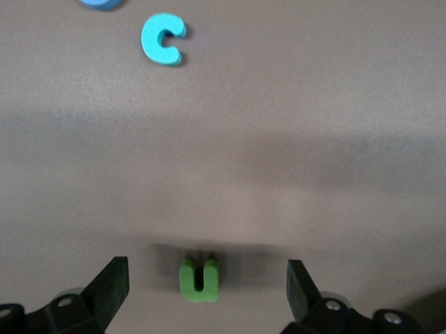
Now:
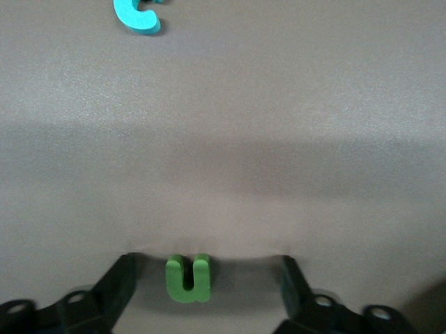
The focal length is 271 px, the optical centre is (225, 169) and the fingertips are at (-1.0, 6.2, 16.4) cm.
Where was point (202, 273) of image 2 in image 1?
[211, 278]
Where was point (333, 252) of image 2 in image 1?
[338, 248]
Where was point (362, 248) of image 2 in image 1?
[368, 246]
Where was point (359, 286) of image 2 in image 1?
[363, 285]
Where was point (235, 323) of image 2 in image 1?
[240, 321]
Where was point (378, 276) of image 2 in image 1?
[383, 276]
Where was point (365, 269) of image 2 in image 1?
[370, 268]
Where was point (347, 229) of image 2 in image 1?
[353, 224]
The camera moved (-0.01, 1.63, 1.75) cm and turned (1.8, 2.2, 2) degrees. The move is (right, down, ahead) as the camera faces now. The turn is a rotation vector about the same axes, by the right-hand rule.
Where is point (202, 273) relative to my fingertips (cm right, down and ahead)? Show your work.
In image 1: (211, 278)
Lens distortion: small
Corrected for the turn = (211, 278) rotated by (-1.8, -2.2, -2) degrees = (204, 289)
Parallax in y = 289 - 273 = 16 px
Pixels from centre = 289 - 169 = 120 px
Depth = (focal length · move down - pixels from centre · move ahead) / parallax = (271 · 1.63 - 120 · 1.75) / 16 = (441.73 - 210) / 16 = 231.73 / 16 = 14.5 cm
Right of the camera = (x - centre x) · depth / focal length = (202 - 225) · 14.5 / 271 = -1.2 cm
Down from the camera = (y - centre y) · depth / focal length = (273 - 169) · 14.5 / 271 = 5.6 cm
Offset = (right, down, depth) - fingertips = (-1.2, 5.6, 14.5) - (-1.0, 6.2, 16.4) = (-0.2, -0.6, -1.9) cm
Between the fingers? yes
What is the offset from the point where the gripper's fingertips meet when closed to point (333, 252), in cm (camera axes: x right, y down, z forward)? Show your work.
In image 1: (338, 248)
Lens distortion: small
Corrected for the turn = (338, 248) rotated by (-1.8, -2.2, -2) degrees = (330, 252)
Parallax in x = 330 - 333 = -3 px, too small to triangulate
Estimated depth ≈ 14.6 cm
Right of the camera = (x - centre x) · depth / focal length = (333 - 225) · 14.6 / 271 = 5.8 cm
Down from the camera = (y - centre y) · depth / focal length = (252 - 169) · 14.6 / 271 = 4.5 cm
Offset = (right, down, depth) - fingertips = (5.8, 4.5, 14.6) - (-1.0, 6.2, 16.4) = (6.8, -1.7, -1.8) cm
Between the fingers? no
